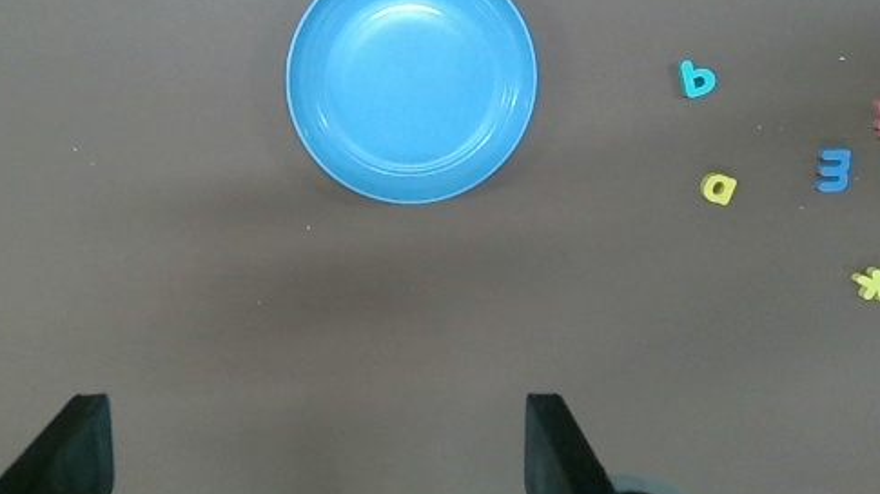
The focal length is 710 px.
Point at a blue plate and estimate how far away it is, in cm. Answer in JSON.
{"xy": [412, 77], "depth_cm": 56.8}
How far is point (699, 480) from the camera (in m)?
0.643
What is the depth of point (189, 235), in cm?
59.9
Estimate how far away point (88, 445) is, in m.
0.137
